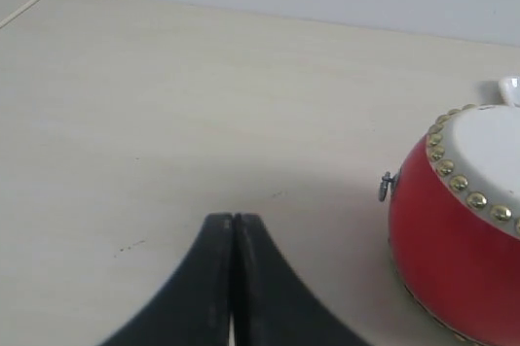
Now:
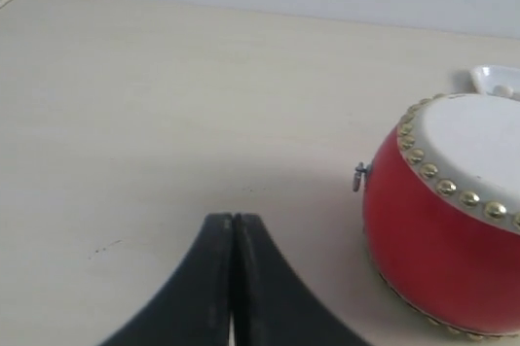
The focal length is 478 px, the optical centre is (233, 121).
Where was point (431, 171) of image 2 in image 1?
[462, 183]
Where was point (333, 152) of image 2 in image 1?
[357, 160]
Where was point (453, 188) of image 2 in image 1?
[484, 201]
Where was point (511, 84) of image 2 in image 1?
out of view
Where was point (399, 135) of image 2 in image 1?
[428, 145]
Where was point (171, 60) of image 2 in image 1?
[195, 65]
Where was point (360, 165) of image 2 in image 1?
[387, 175]
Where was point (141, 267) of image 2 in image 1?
[164, 271]
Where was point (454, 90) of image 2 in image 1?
[482, 101]
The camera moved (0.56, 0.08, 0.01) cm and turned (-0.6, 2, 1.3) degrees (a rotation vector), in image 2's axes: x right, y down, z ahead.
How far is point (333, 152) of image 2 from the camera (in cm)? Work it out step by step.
In image 1: (357, 160)
Lens distortion: small
Corrected for the turn = (357, 160) rotated by (0.6, -2, -1.3) degrees = (340, 152)
Shift in x = 340 − 333 = 7 px, too small to triangulate
Estimated depth ≈ 41.8 cm
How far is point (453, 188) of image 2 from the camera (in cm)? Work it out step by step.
In image 1: (484, 201)
Lens distortion: small
Corrected for the turn = (484, 201) rotated by (0.6, -2, -1.3) degrees = (464, 189)
Shift in x = 464 − 453 = 11 px
Pixels from centre = 464 − 233 = 231 px
Depth = (focal length × move right − pixels from centre × move ahead) ÷ shift = (478 × 0.56 − 231 × 0.01) ÷ 11 = (267.68 − 2.31) ÷ 11 = 265.37 ÷ 11 = 24.1 cm
